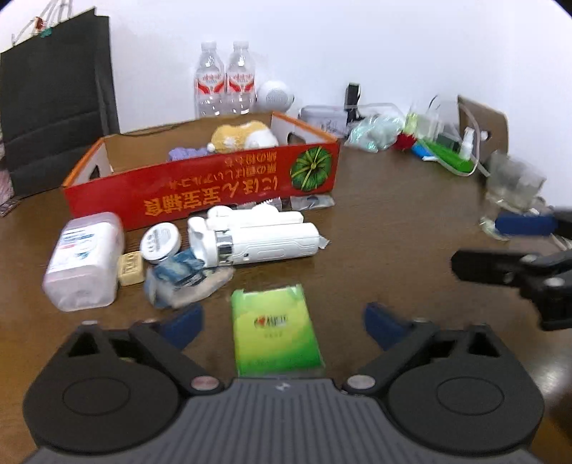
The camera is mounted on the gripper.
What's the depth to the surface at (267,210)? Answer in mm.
~240 mm.
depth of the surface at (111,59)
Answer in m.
~0.364 m.
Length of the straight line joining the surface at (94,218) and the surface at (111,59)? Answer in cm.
~42.2 cm.
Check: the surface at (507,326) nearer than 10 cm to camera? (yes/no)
No.
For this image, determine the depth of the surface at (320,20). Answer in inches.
~18.6 in.
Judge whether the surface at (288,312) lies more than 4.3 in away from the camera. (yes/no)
Yes.
